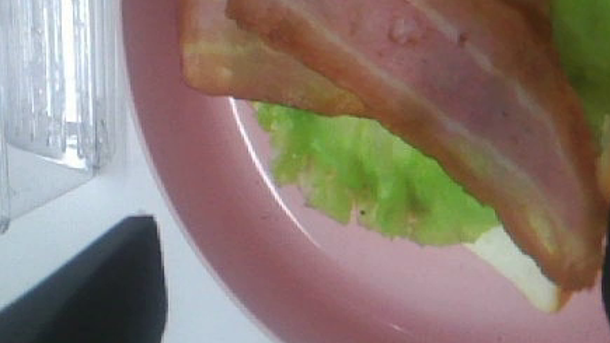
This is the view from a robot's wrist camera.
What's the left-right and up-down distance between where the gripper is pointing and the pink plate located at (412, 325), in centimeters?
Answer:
right 1.4, then down 7.5
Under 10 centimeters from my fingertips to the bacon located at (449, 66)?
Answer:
yes
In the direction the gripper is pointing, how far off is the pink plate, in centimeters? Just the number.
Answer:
6.9
